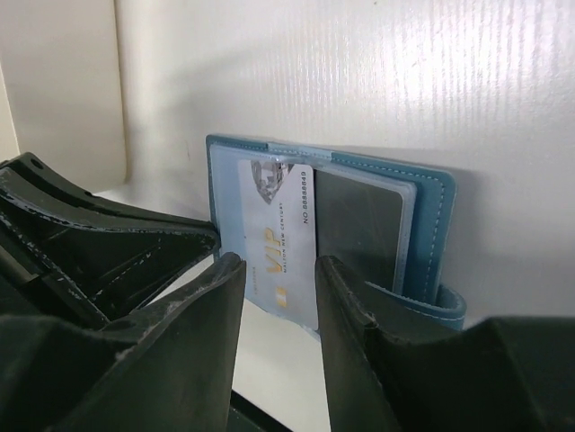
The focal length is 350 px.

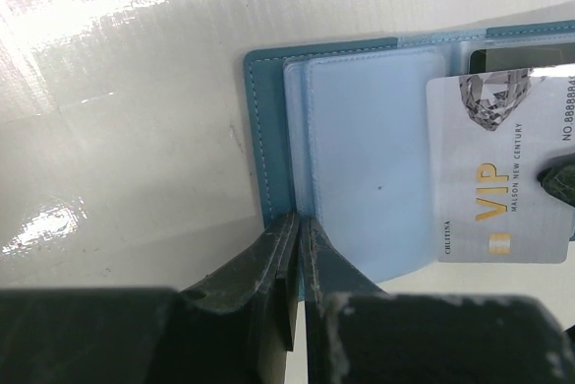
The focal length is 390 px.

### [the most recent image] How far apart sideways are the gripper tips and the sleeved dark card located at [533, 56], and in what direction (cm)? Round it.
right 9

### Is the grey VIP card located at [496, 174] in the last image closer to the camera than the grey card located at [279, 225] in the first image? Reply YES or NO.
YES

